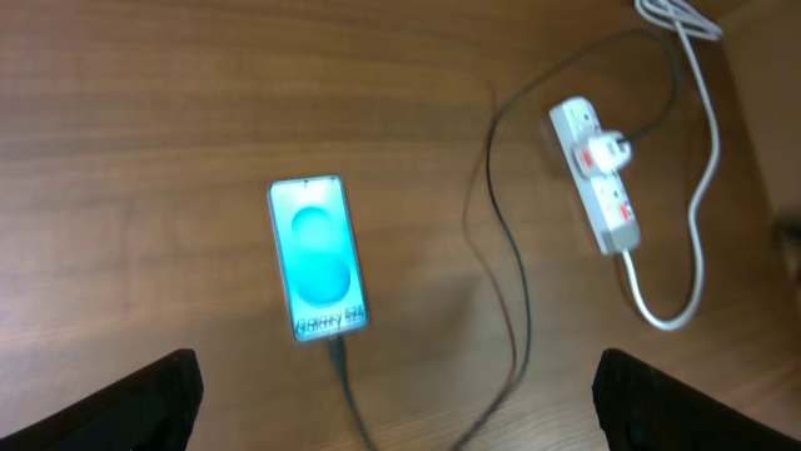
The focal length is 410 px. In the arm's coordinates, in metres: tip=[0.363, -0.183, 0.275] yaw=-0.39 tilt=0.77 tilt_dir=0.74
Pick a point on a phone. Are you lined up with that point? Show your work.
Phone: at (316, 243)
Spot straight below the gripper: (275, 330)
Error right in the picture ≈ 0.030 m
Error up in the picture ≈ 0.078 m
Picture right, in the arm's axes = (cos(yaw), sin(yaw)) = (cos(-0.39), sin(-0.39)) = (0.925, -0.380)
Picture up, in the arm's axes = (-sin(yaw), cos(yaw)) = (0.380, 0.925)
Move = error right × picture right + error up × picture up = 0.030 × (0.925, -0.380) + 0.078 × (0.380, 0.925) = (0.057, 0.061) m
Goal = tip + move = (0.363, -0.183) + (0.057, 0.061) = (0.420, -0.122) m
Length of the move = √(0.057² + 0.061²) = 0.083 m
Lined up (within 0.02 m)? 0.083 ≥ 0.02, so no
